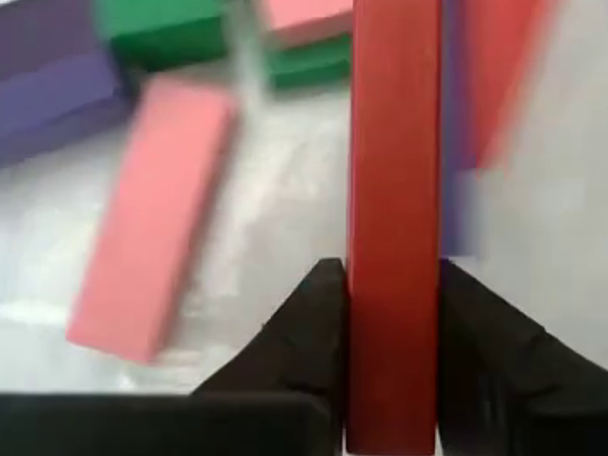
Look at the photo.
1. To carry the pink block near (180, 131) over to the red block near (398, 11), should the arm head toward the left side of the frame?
no
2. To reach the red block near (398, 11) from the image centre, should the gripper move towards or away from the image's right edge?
towards
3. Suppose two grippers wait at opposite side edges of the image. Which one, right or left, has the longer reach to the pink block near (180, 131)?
right
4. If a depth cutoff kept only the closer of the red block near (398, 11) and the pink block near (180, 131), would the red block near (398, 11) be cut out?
no
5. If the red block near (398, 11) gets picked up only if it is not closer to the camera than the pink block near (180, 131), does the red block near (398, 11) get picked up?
no
